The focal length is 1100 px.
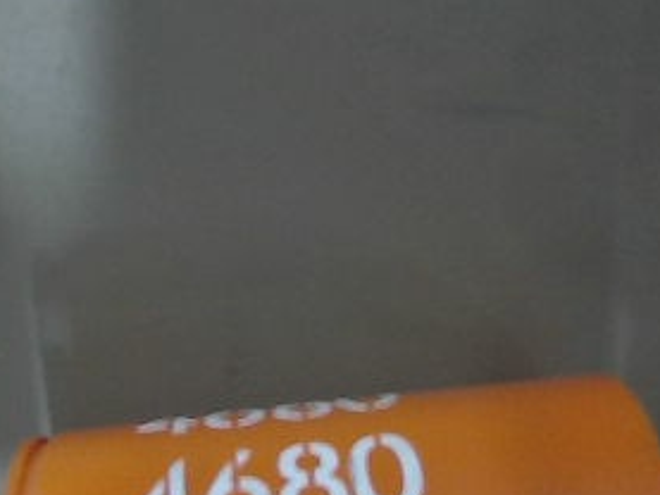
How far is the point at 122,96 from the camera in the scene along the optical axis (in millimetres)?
146

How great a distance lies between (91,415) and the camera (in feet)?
0.533

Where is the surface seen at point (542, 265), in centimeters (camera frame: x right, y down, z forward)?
(3.0, 0.3, 16.0)

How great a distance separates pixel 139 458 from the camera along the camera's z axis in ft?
0.448

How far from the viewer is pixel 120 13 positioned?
14.2 centimetres

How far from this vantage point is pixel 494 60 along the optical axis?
0.149 m

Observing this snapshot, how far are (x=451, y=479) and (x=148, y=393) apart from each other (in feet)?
0.168

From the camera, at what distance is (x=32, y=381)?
0.160 meters

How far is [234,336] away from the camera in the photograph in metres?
0.160

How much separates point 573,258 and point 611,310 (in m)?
0.010

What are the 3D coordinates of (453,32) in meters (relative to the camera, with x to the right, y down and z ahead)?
(0.016, -0.028, 0.147)

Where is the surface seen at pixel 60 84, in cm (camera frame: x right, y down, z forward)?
(-3.6, -2.2, 14.5)

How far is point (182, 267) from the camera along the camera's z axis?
0.510ft

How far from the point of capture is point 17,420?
0.530 feet

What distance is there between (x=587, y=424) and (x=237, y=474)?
43 mm

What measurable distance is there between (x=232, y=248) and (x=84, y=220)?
0.069ft

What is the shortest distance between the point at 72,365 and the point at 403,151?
0.187 feet
